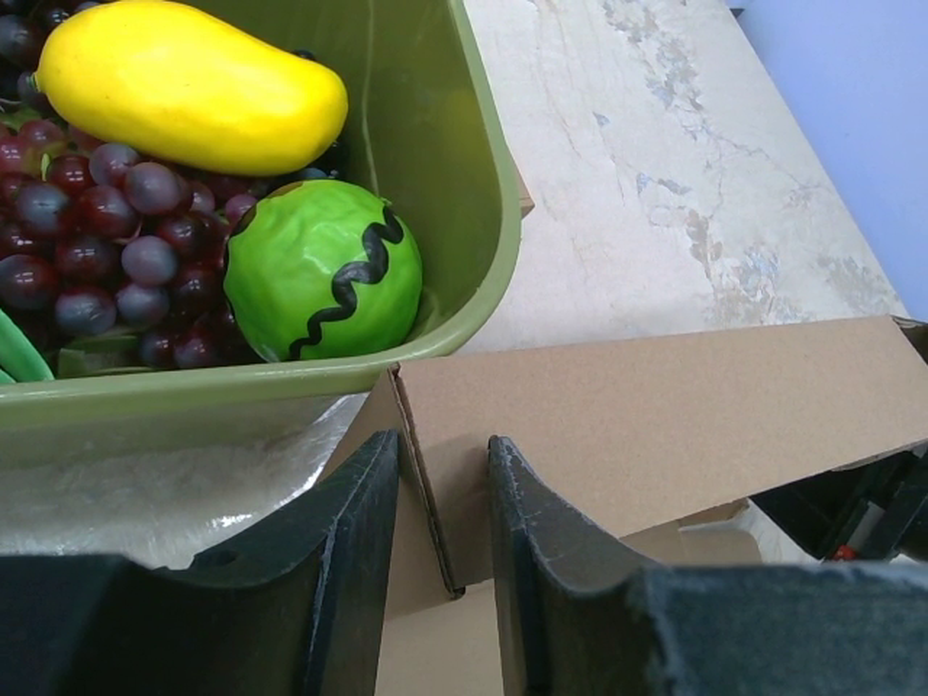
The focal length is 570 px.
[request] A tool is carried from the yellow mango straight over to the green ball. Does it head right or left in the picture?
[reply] right
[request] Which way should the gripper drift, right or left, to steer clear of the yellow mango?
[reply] right
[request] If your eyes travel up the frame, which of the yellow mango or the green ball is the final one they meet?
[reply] the yellow mango
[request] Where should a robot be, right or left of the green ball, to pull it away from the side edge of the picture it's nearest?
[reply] right
